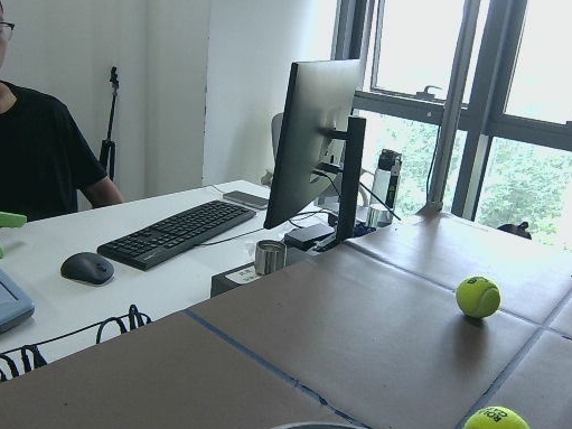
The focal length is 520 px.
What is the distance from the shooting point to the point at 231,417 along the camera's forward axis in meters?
0.566

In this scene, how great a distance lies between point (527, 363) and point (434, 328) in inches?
5.26

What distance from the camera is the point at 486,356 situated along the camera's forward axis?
719 mm

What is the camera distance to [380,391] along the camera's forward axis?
628 mm

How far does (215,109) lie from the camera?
2.401 m

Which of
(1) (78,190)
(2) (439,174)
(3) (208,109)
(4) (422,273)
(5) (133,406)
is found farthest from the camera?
(3) (208,109)

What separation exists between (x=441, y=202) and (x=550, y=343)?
0.589m

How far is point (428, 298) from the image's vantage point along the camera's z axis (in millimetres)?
872

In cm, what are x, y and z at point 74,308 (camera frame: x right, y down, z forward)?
(-37.3, 16.6, 92.9)

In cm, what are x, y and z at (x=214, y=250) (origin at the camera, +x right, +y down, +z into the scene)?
(-16.6, 8.3, 121.7)

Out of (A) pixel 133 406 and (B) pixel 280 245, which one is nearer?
(A) pixel 133 406

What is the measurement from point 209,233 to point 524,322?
0.740 m

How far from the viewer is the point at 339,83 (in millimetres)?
1190

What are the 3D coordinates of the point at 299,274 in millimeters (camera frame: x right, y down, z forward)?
(24, 106, 911)

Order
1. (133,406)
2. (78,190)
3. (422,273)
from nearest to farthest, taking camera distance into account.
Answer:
(133,406)
(422,273)
(78,190)

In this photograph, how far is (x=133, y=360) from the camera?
0.645 metres

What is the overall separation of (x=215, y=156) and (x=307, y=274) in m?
1.652

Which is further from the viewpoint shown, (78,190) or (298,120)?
(78,190)

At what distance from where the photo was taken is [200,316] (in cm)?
75.4

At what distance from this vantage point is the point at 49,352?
80.4 centimetres

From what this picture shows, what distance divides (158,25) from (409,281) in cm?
196.5

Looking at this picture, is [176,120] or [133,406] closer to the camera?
[133,406]

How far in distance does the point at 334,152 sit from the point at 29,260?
72.2 centimetres
